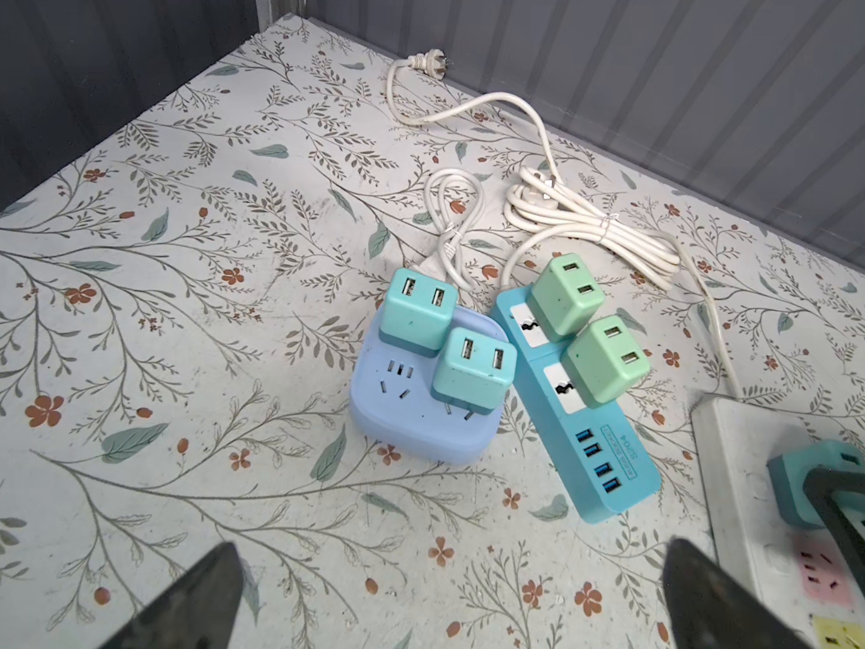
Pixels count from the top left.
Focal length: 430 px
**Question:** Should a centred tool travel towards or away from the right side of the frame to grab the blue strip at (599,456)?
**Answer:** Towards.

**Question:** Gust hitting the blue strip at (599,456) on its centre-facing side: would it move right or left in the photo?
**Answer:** Right.

